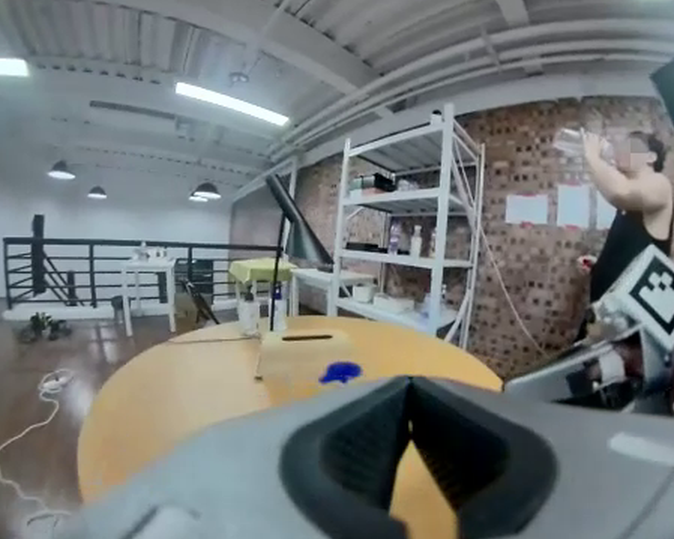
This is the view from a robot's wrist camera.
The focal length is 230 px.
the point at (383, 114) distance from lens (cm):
213
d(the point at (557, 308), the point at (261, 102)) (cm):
386
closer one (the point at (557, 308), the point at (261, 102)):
point at (557, 308)
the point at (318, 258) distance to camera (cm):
64
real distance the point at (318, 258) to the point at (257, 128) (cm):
335
